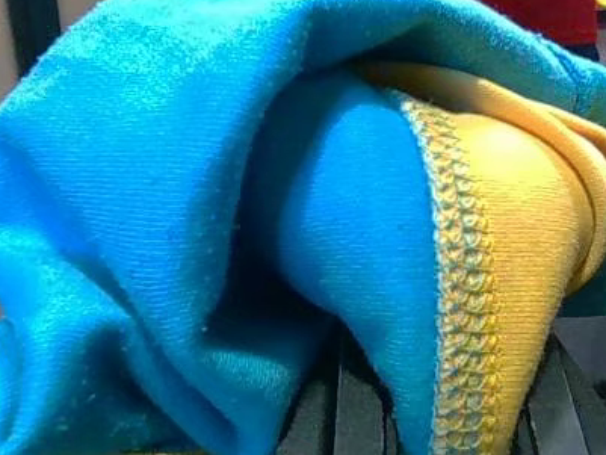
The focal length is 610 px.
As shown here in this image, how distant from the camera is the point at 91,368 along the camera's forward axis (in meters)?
0.075

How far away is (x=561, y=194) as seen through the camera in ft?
0.232

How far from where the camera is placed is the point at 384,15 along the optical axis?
74 millimetres

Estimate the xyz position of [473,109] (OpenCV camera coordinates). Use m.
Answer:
(0.023, -0.016, 0.081)

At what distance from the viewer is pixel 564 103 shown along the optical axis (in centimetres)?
9.5

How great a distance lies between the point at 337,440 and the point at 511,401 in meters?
0.019

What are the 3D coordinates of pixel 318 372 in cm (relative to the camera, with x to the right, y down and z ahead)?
(0.2, 1.9, 8.0)

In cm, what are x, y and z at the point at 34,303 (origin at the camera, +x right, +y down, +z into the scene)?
(-3.2, 0.9, 7.6)

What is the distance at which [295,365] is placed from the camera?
0.078m

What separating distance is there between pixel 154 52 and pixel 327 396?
0.150 feet

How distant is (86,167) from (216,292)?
0.021 m

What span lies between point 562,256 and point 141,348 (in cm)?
5.0

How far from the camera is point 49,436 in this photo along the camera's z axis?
0.251 feet

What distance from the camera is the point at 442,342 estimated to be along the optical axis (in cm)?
6.3

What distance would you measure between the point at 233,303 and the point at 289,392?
1.3 cm

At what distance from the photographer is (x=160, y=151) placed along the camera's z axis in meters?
0.069

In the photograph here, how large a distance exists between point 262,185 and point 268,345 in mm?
20

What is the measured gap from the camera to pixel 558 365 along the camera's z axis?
2.90 inches
